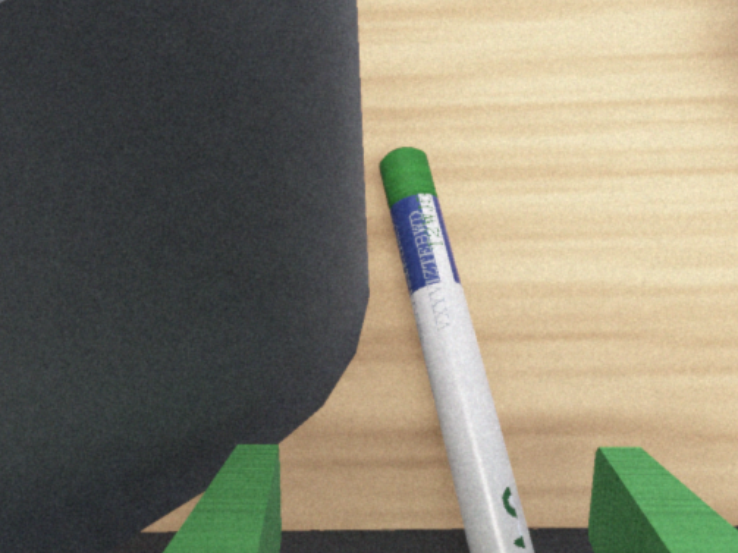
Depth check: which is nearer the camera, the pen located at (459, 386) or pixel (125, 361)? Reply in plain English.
Between the pen located at (459, 386) and pixel (125, 361), the one that comes first in depth is pixel (125, 361).
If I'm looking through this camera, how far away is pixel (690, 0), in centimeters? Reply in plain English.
Pixel (690, 0) sits 14.2 cm from the camera.
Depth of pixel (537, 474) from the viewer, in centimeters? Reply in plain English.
Along the camera's viewing axis, pixel (537, 474) is 10.9 cm out.
